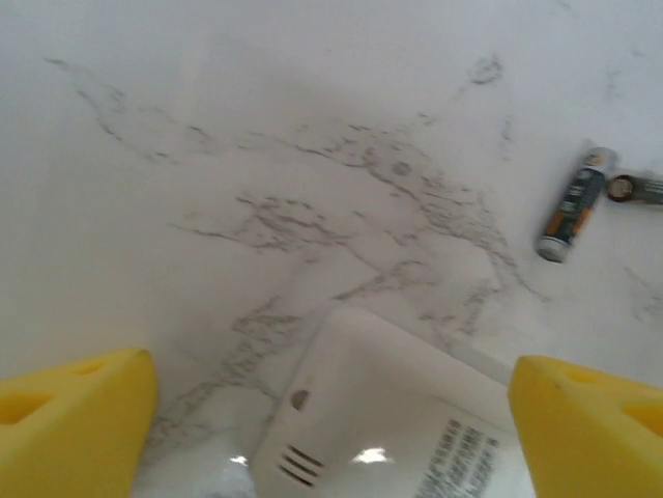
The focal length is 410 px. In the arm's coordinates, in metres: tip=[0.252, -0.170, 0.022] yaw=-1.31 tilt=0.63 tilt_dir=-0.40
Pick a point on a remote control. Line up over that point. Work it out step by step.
Remote control: at (382, 425)
Going straight down, the gripper lands at: (313, 357)
Error right in the picture: about 0.013 m
Error up in the picture: about -0.016 m
Picture right, in the arm's axes = (cos(yaw), sin(yaw)) = (cos(-1.31), sin(-1.31)) = (0.258, -0.966)
Picture up, in the arm's axes = (-sin(yaw), cos(yaw)) = (0.966, 0.258)
Move = error right * picture right + error up * picture up = 0.013 * (0.258, -0.966) + (-0.016) * (0.966, 0.258) = (-0.012, -0.017) m
Goal = tip + move = (0.252, -0.170) + (-0.012, -0.017) = (0.240, -0.187) m
Length of the move = sqrt((-0.012)^2 + (-0.017)^2) = 0.021 m
Lined up before moving (within 0.02 m)? 0.021 >= 0.02, so no
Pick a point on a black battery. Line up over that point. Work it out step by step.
Black battery: at (637, 189)
Going straight down, the gripper lands at: (313, 357)
Error right in the picture: about 0.116 m
Error up in the picture: about 0.049 m
Picture right, in the arm's axes = (cos(yaw), sin(yaw)) = (cos(-1.31), sin(-1.31)) = (0.258, -0.966)
Picture up, in the arm's axes = (-sin(yaw), cos(yaw)) = (0.966, 0.258)
Move = error right * picture right + error up * picture up = 0.116 * (0.258, -0.966) + 0.049 * (0.966, 0.258) = (0.077, -0.099) m
Goal = tip + move = (0.252, -0.170) + (0.077, -0.099) = (0.329, -0.269) m
Length of the move = sqrt(0.077^2 + (-0.099)^2) = 0.125 m
Lined up before moving (within 0.02 m)? 0.125 >= 0.02, so no
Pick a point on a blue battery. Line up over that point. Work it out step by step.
Blue battery: at (575, 203)
Going straight down, the gripper lands at: (313, 357)
Error right in the picture: about 0.088 m
Error up in the picture: about 0.043 m
Picture right, in the arm's axes = (cos(yaw), sin(yaw)) = (cos(-1.31), sin(-1.31)) = (0.258, -0.966)
Picture up, in the arm's axes = (-sin(yaw), cos(yaw)) = (0.966, 0.258)
Move = error right * picture right + error up * picture up = 0.088 * (0.258, -0.966) + 0.043 * (0.966, 0.258) = (0.064, -0.074) m
Goal = tip + move = (0.252, -0.170) + (0.064, -0.074) = (0.316, -0.244) m
Length of the move = sqrt(0.064^2 + (-0.074)^2) = 0.098 m
Lined up before moving (within 0.02 m)? 0.098 >= 0.02, so no
